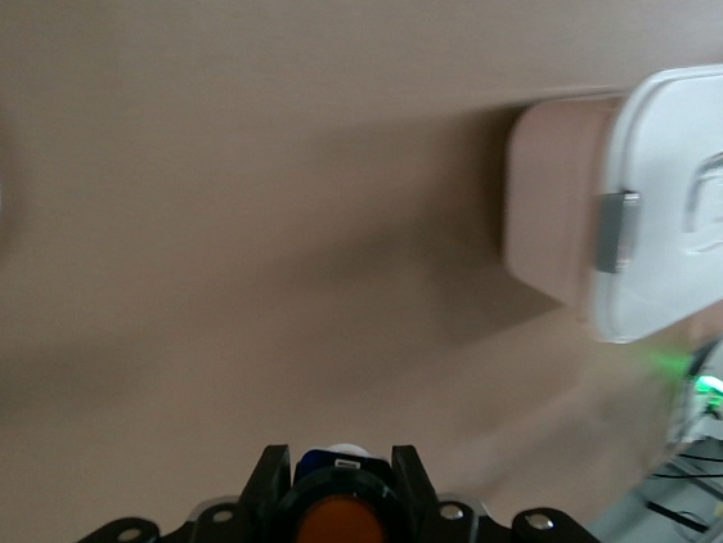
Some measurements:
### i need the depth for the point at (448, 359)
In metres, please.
0.563 metres.

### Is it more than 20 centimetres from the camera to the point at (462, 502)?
No.

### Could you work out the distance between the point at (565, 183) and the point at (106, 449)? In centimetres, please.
43.4 centimetres.

